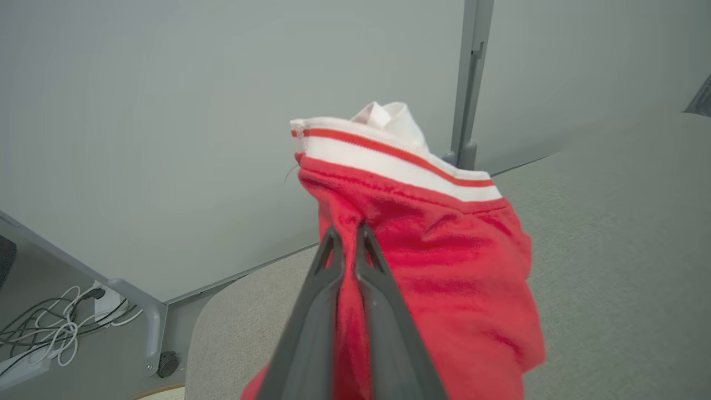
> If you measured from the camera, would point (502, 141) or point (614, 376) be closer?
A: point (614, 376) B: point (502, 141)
A: point (614, 376)
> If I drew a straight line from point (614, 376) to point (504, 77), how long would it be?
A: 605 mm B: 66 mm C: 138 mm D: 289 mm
A: 605 mm
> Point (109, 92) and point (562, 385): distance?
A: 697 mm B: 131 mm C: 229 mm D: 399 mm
A: 697 mm
